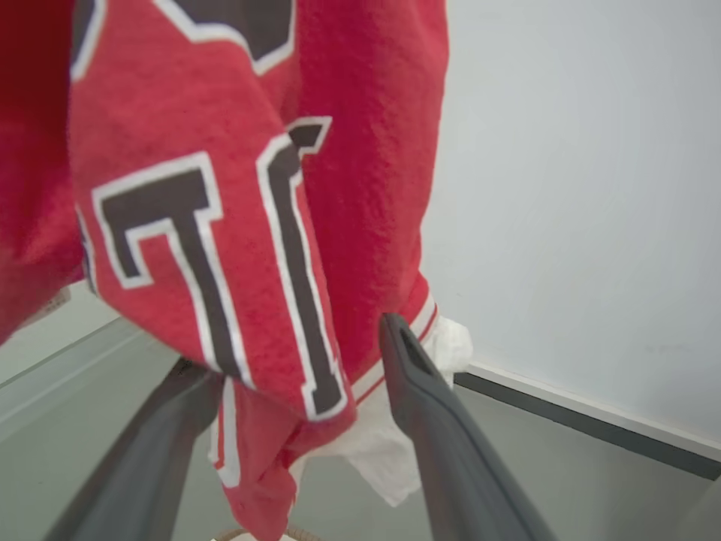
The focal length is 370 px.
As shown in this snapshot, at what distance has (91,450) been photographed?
1.791ft

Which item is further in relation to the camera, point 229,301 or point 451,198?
point 451,198

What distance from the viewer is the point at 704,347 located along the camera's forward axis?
1.742 feet

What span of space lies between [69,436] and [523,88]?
90.7cm

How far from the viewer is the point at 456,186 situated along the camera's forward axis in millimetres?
610

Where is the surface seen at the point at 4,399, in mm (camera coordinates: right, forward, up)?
(-627, 544, -225)

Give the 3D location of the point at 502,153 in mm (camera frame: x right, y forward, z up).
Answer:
(198, 559, 163)

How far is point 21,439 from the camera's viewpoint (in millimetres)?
550

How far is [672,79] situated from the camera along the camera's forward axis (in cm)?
44.4

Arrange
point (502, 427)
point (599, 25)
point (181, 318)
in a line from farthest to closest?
point (502, 427) > point (599, 25) > point (181, 318)

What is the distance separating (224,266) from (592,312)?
2.104 ft

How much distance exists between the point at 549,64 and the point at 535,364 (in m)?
0.456

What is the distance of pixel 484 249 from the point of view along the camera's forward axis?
62.9 cm

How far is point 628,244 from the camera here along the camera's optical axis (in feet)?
1.737

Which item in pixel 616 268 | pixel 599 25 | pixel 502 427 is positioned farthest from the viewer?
pixel 502 427

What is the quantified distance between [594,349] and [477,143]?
0.366 metres

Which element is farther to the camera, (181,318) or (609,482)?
(609,482)

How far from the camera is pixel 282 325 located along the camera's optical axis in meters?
0.075

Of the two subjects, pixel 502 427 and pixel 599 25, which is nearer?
pixel 599 25

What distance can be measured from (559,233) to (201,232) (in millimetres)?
590

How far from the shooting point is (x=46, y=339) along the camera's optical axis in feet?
1.967

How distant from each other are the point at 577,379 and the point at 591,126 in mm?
394

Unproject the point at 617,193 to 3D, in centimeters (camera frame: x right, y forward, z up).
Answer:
(32.5, 51.2, 9.7)
